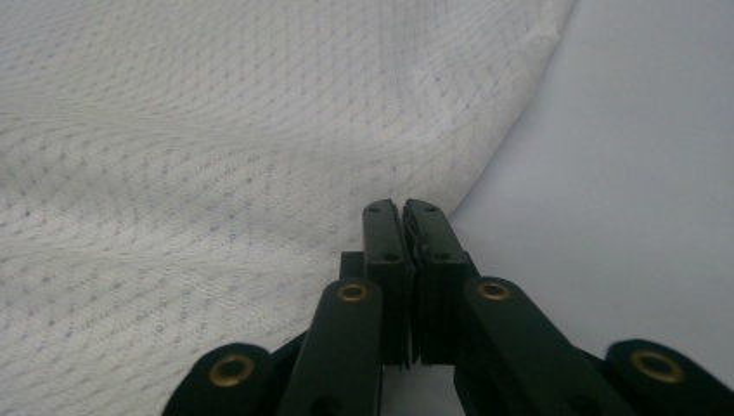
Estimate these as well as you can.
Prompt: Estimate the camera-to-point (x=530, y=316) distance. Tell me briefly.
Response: The depth of point (x=530, y=316) is 6 centimetres.

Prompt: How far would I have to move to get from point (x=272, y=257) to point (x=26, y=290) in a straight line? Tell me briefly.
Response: Measured in 3D, the distance from point (x=272, y=257) to point (x=26, y=290) is 7 centimetres.

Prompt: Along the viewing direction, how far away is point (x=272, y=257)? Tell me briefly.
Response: In this image, the depth of point (x=272, y=257) is roughly 11 centimetres.

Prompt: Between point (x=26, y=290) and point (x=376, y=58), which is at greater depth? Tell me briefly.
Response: Comparing point (x=376, y=58) and point (x=26, y=290), the more distant object is point (x=376, y=58).

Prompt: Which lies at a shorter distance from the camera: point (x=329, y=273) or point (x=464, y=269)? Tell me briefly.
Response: Of point (x=329, y=273) and point (x=464, y=269), nearest the camera position is point (x=464, y=269).

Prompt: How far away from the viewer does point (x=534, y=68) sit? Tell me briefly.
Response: In camera coordinates, point (x=534, y=68) has a depth of 17 centimetres.

